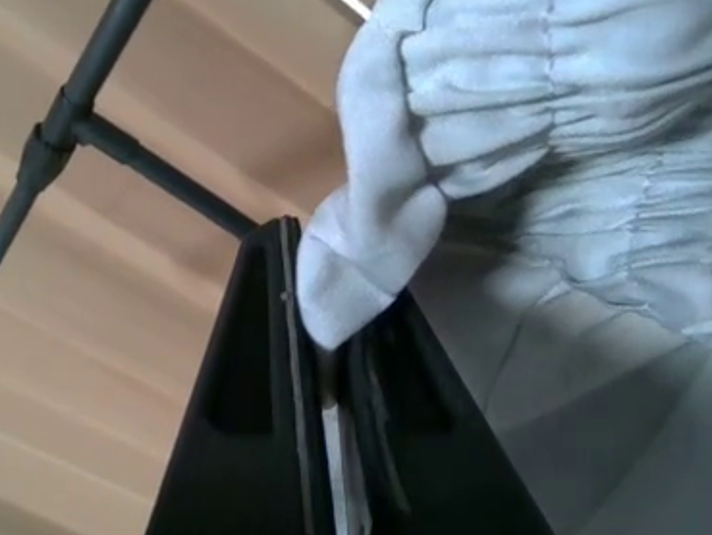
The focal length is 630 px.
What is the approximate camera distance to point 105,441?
1.05 metres

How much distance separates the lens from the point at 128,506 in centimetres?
113.9

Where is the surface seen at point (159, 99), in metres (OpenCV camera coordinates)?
(-0.220, -0.186, 0.677)

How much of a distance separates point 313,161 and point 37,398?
0.61m

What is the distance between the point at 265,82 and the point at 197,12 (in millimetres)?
106

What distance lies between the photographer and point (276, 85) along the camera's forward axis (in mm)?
733

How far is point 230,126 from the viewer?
2.346 feet

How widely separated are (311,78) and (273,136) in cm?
7.9

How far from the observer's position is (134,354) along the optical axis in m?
0.96

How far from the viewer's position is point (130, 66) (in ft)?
2.17

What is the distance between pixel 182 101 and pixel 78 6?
14.5 cm

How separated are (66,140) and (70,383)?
2.130ft

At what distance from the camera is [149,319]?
930 millimetres

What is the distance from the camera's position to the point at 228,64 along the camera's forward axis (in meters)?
0.70

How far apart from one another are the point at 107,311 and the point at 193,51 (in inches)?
16.68

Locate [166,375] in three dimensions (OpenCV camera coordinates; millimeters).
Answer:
(-308, 174, 988)

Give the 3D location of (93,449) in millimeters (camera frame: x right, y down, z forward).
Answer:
(-461, 318, 1050)

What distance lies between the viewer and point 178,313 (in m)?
0.94
